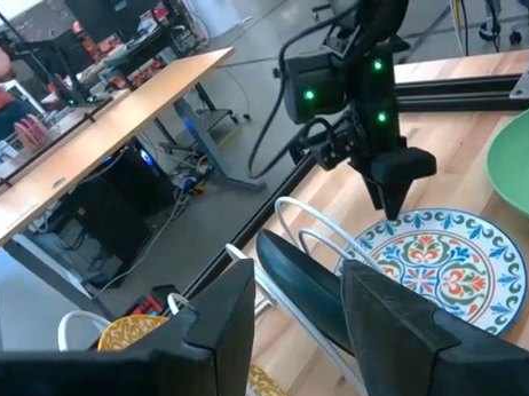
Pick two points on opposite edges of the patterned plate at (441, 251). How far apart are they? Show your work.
True size ≈ 18.1 cm
Edge pixels: (390, 221), (523, 300)
Size in the image = √((523 - 390)² + (300 - 221)²) = 155 px
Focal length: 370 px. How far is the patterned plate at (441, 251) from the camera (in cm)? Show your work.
Distance = focal length · true size / size in the image = 370 · 18.1 / 155 = 43.2 cm
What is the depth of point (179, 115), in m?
2.254
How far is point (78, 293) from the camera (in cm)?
208.8
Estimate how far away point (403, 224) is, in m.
0.490
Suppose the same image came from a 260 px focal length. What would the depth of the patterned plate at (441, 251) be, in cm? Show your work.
Distance = focal length · true size / size in the image = 260 · 18.1 / 155 = 30.4 cm
